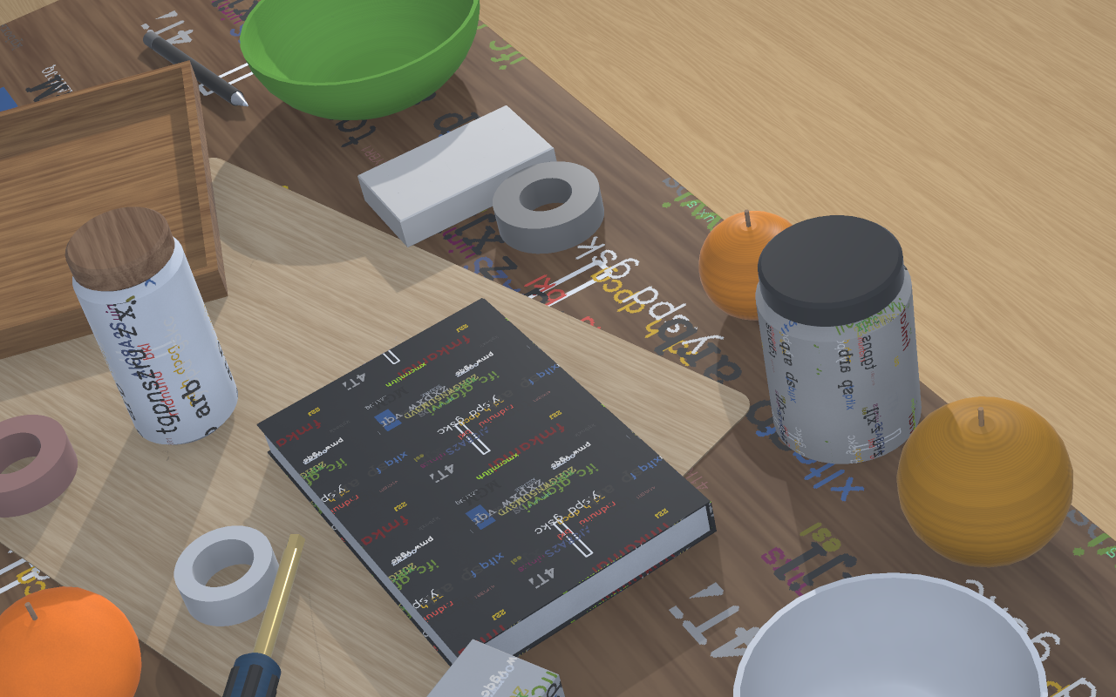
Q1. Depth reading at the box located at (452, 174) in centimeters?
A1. 120.2 centimeters

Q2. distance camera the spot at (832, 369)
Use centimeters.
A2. 94.5 centimeters

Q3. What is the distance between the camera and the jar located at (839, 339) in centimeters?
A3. 93.2 centimeters

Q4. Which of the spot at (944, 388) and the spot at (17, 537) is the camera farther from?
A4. the spot at (944, 388)

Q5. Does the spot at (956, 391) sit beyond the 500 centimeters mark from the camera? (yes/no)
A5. no

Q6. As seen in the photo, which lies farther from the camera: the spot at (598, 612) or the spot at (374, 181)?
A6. the spot at (374, 181)

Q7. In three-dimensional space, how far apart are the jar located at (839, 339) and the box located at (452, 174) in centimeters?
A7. 34.9 centimeters

